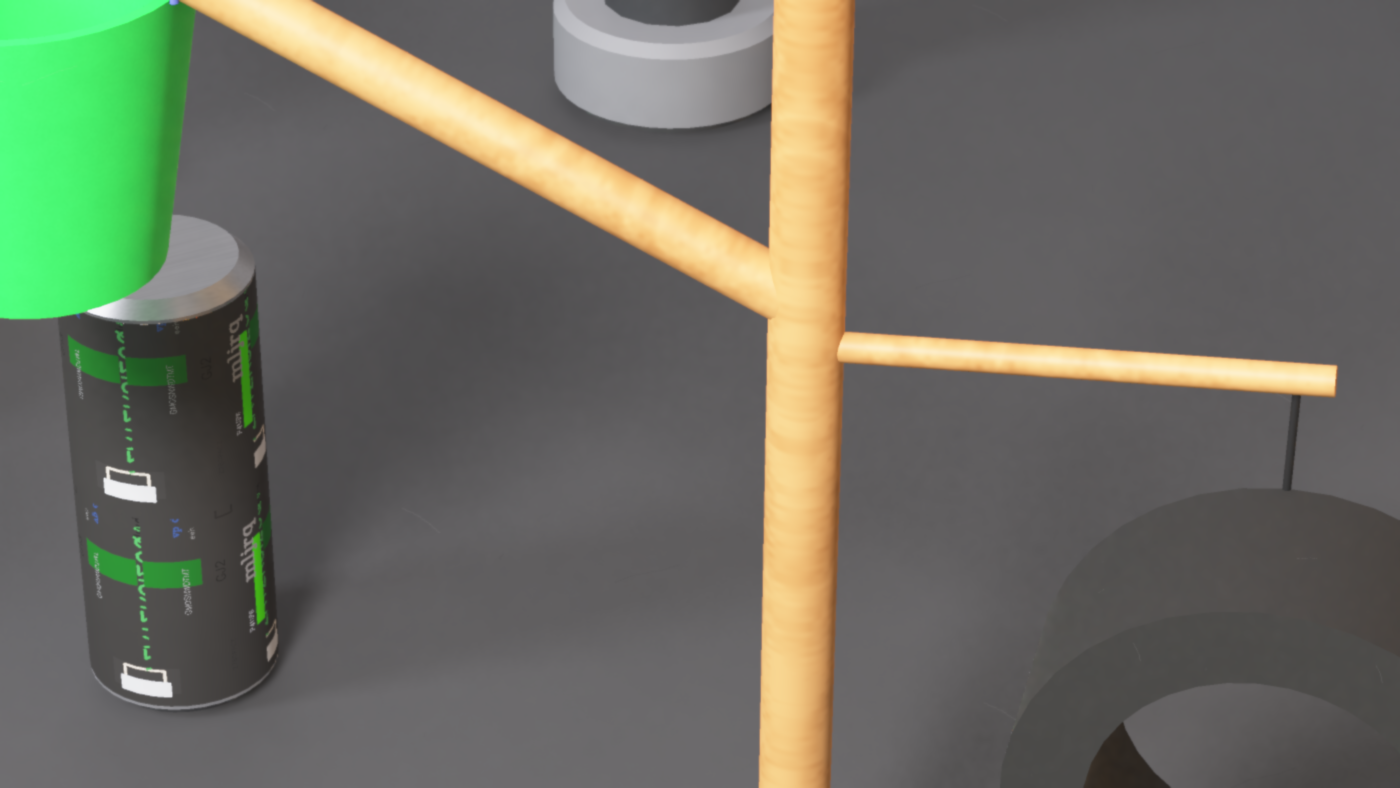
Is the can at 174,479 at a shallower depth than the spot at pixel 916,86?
yes
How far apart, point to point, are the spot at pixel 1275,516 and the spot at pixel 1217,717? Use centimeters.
roughly 25.7 centimeters
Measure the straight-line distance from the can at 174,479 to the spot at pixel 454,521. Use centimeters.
roughly 14.4 centimeters
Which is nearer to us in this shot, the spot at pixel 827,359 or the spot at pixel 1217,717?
the spot at pixel 827,359
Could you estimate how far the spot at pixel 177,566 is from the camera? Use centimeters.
roughly 106.2 centimeters
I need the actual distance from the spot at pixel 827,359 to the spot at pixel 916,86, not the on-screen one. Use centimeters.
roughly 56.6 centimeters
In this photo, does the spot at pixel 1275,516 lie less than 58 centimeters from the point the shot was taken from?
no
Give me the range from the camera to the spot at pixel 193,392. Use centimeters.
roughly 103.5 centimeters
